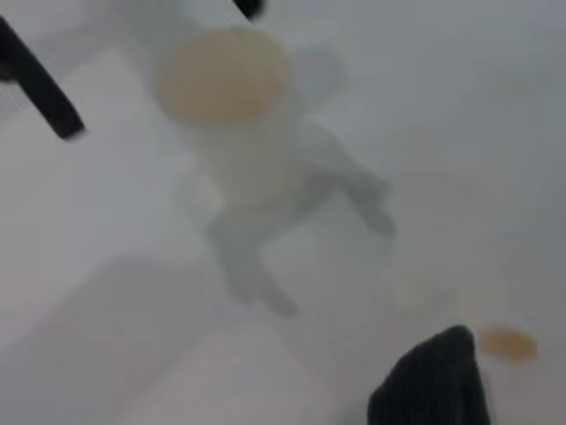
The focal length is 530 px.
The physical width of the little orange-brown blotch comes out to 16 mm.
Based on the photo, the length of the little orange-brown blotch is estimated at 26 mm.
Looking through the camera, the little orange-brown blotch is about 266 mm away.
